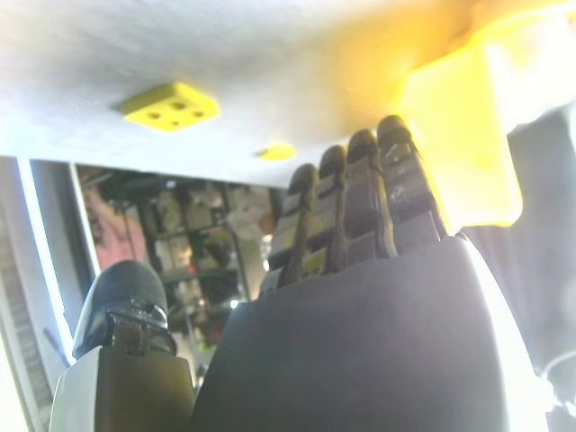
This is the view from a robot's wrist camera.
1. The point at [6, 404] closer than 64cm to the lens?
Yep.
2. The point at [394, 40] closer than 10cm to the lens?
Nope.
3. The point at [130, 67] closer than 7cm to the lens?
Nope.
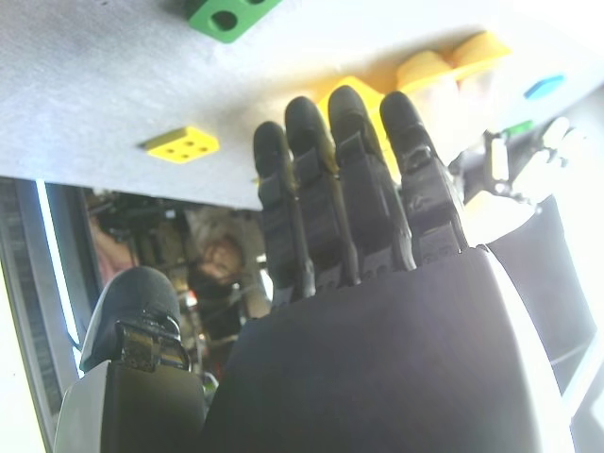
4. The point at [560, 329] closer than 100cm to the lens?
Yep.
5. The point at [66, 154] closer than 10cm to the lens?
Nope.
6. The point at [511, 92] closer than 50cm to the lens?
Yep.
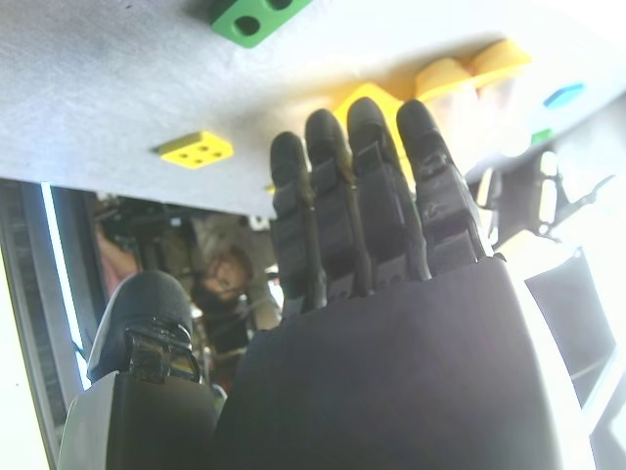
7. The point at [150, 102] closer than 9cm to the lens?
Nope.
8. The point at [533, 45] closer than 10cm to the lens?
Nope.
9. The point at [22, 447] closer than 20cm to the lens?
Nope.
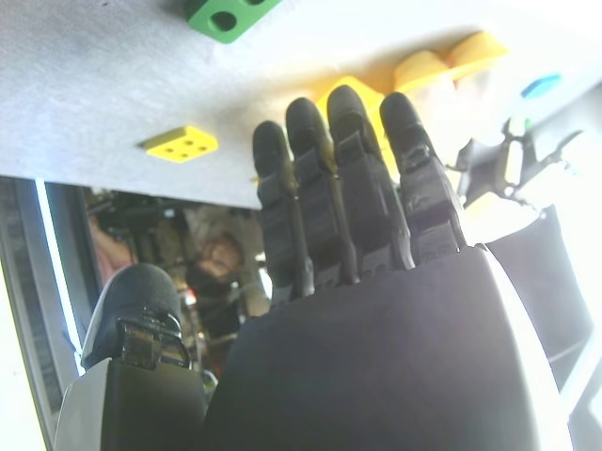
10. The point at [329, 24] closer than 7cm to the lens?
Nope.
11. The point at [46, 333] closer than 80cm to the lens?
Yep.
12. The point at [412, 31] closer than 31cm to the lens?
Yep.
